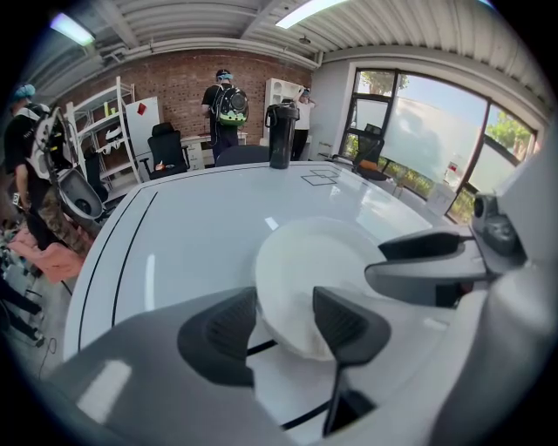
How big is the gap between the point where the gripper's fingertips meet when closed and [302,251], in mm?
44

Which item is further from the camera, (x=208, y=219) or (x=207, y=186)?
(x=207, y=186)

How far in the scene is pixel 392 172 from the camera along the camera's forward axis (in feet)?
6.589

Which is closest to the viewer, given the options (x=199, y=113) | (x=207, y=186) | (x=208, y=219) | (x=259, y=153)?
(x=208, y=219)

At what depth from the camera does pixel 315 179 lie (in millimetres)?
375

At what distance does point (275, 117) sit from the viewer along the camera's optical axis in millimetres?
298

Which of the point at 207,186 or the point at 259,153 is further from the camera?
the point at 259,153

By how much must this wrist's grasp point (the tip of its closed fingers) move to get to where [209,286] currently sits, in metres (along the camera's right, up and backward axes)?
(-0.090, -0.018, -0.018)

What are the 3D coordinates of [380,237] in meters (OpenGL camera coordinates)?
(0.184, -0.028, -0.215)

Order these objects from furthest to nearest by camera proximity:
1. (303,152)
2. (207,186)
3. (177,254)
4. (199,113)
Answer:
(303,152) → (199,113) → (207,186) → (177,254)

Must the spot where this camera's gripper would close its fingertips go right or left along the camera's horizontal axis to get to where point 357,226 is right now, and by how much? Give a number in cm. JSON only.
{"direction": "right", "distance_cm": 13.4}

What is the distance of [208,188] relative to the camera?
0.286m

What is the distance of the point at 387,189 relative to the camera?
1.988m

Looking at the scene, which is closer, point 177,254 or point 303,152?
point 177,254

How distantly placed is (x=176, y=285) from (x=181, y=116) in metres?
3.107

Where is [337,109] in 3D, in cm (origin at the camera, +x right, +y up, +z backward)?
(116.2, 241.6, -216.2)

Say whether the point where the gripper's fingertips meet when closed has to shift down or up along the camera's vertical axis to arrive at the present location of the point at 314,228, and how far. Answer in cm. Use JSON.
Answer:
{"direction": "up", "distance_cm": 4.6}

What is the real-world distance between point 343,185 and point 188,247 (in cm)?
41.4

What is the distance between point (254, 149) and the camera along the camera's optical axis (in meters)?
0.739

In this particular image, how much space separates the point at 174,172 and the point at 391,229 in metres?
2.064

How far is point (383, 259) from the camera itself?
13.2cm

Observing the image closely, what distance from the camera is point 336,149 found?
271.3 cm

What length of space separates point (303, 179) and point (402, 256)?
1.011ft

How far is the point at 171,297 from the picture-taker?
10.8 centimetres

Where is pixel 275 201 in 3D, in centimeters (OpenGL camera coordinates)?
(-1.5, 4.3, -26.6)

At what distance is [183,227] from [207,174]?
0.750 feet

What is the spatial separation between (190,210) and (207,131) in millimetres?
2928
